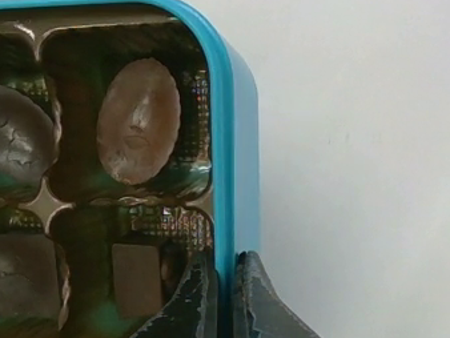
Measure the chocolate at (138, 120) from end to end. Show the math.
Real size ≈ 3.5 cm
Edge pixels: (119, 180), (158, 63)
Size in the image = √((158 - 119)² + (180 - 63)²) = 123 px
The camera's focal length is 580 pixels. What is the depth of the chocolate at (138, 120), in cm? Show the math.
Depth = focal length × real size / size in the image = 580 × 3.5 / 123 = 16.5 cm
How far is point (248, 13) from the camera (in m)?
0.34
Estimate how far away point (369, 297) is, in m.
0.31
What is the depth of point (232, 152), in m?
0.13
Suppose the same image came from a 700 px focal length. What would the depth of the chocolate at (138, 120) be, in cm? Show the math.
Depth = focal length × real size / size in the image = 700 × 3.5 / 123 = 19.9 cm
